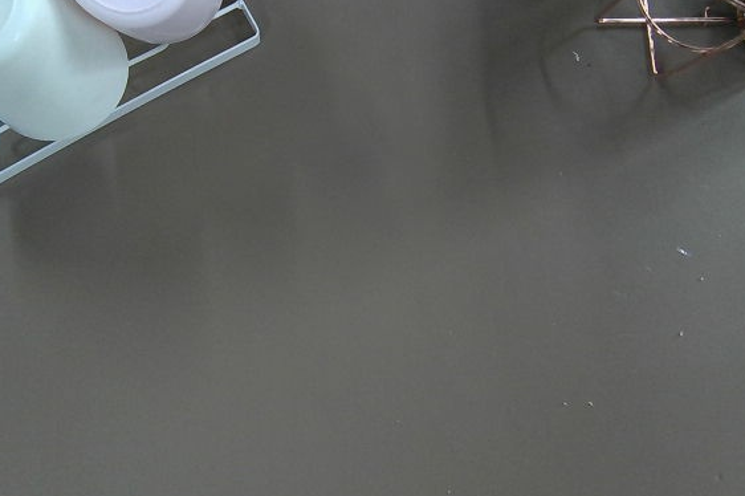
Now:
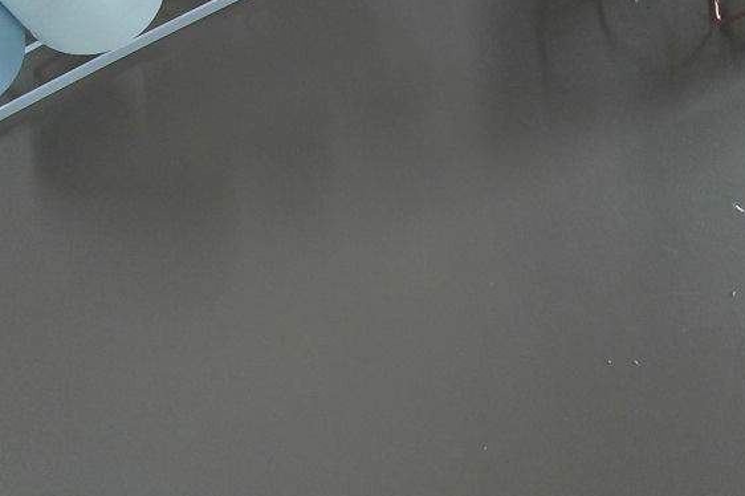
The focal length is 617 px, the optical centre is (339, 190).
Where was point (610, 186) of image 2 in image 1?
[559, 235]
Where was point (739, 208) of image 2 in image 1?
[683, 252]
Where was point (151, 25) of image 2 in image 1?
[121, 101]
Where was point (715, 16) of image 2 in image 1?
[652, 71]
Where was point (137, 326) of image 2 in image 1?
[113, 386]
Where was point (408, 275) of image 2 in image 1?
[371, 327]
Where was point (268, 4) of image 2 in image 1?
[231, 75]
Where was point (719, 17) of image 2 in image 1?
[656, 72]
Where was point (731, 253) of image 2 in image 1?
[677, 295]
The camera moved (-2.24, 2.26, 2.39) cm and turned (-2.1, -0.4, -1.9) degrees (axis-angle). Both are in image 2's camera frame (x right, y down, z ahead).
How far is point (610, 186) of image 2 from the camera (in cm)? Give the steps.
Match in image 1: (559, 235)
Lens distortion: small
Corrected for the turn = (559, 235) rotated by (2.1, 0.4, 1.9) degrees = (562, 220)
Parallax in x = 562 - 610 = -48 px
Pixels from centre = 562 - 339 = 223 px
Depth = (focal length * move right - pixels from centre * move ahead) / parallax = (617 * (-2.24) - 223 * 2.39) / (-48) = (-1382.08 - 532.97) / (-48) = -1915.05 / (-48) = 39.9 cm
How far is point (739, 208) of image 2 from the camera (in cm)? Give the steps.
Match in image 1: (683, 252)
Lens distortion: small
Corrected for the turn = (683, 252) rotated by (2.1, 0.4, 1.9) degrees = (686, 241)
Parallax in x = 686 - 739 = -53 px
Pixels from centre = 686 - 339 = 347 px
Depth = (focal length * move right - pixels from centre * move ahead) / parallax = (617 * (-2.24) - 347 * 2.39) / (-53) = (-1382.08 - 829.33) / (-53) = -2211.41 / (-53) = 41.7 cm
